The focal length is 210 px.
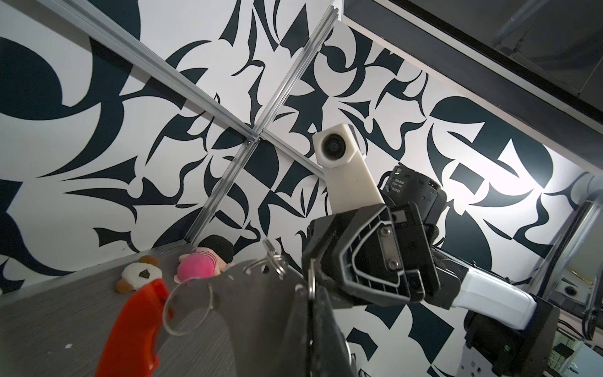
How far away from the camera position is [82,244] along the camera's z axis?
0.427 metres

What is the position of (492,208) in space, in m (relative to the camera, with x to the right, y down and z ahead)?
(0.606, 0.087, 0.696)

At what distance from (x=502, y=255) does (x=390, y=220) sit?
798 millimetres

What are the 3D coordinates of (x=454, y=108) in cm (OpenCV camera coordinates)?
(50.2, -23.3, 72.8)

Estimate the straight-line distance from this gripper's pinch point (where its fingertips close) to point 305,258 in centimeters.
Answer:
4.4

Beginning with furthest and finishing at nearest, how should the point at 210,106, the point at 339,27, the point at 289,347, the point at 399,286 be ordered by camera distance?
the point at 339,27 → the point at 210,106 → the point at 399,286 → the point at 289,347

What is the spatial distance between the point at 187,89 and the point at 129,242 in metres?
0.403

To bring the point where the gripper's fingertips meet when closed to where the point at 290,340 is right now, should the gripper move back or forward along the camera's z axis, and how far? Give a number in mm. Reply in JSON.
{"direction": "back", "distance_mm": 28}

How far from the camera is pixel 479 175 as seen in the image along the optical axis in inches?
27.79

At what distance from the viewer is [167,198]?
1.897ft

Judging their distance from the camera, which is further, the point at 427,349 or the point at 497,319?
the point at 427,349

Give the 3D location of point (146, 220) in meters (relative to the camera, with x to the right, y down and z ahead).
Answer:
(-0.426, 0.098, 0.549)

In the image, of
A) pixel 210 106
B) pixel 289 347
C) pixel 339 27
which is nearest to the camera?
pixel 289 347

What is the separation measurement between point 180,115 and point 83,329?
0.395 m

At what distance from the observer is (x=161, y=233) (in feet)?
2.091

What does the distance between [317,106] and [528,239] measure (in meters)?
0.812

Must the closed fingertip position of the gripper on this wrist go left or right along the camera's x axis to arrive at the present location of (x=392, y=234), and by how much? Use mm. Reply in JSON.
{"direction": "right", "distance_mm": 62}

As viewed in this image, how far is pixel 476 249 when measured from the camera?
2.277 feet

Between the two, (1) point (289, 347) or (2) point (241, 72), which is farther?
(2) point (241, 72)

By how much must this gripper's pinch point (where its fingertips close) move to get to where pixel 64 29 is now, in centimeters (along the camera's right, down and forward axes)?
(-29.3, -21.9, 15.8)

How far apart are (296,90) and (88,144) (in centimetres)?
60.8

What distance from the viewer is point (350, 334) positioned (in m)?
0.720

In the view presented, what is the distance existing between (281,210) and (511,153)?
79.6 centimetres

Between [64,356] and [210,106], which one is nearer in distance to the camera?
[64,356]

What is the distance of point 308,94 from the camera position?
78.9cm

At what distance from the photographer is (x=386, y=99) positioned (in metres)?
0.755

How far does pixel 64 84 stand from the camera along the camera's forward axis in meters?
0.279
